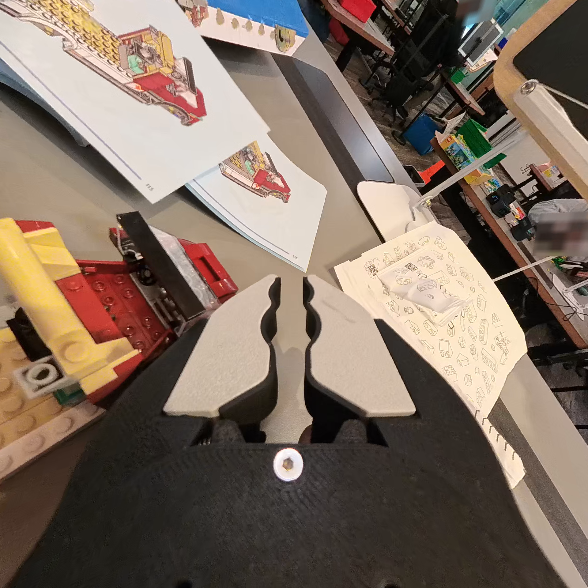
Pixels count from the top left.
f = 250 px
What's the distance from my viewpoint to the spot at pixel [46, 438]? Use millimetres. Number only.
86
Estimate depth: the spot at pixel [227, 267]. Use millimetres. Number only.
178
depth from camera for the spot at pixel [100, 81]
Use millimetres. Number only.
146
closer to camera: the spot at pixel [300, 290] or the spot at pixel [239, 58]?
spot at pixel [300, 290]
